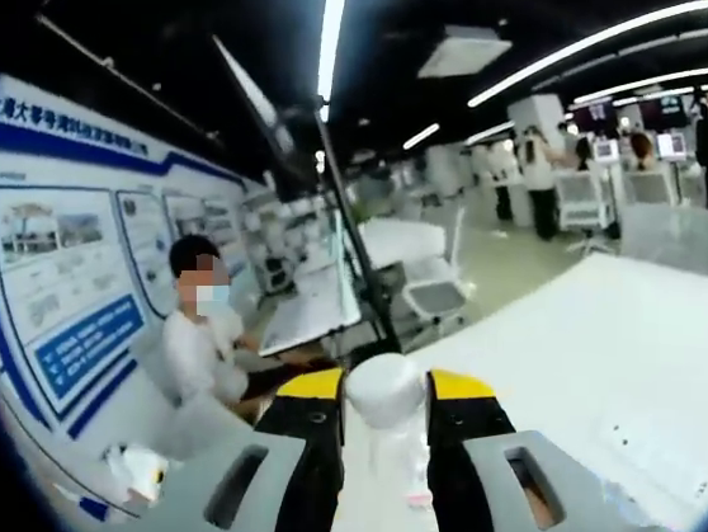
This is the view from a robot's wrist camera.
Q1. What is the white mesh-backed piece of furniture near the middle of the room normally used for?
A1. It is a chair, normally used for sitting on.

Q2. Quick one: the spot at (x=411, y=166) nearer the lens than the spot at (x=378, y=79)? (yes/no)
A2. no

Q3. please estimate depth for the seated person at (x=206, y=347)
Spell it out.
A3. eighty-four centimetres

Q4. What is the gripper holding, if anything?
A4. A white bottle-like object

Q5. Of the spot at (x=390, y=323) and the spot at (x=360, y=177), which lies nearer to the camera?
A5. the spot at (x=390, y=323)

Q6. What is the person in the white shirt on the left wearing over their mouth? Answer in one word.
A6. Mask

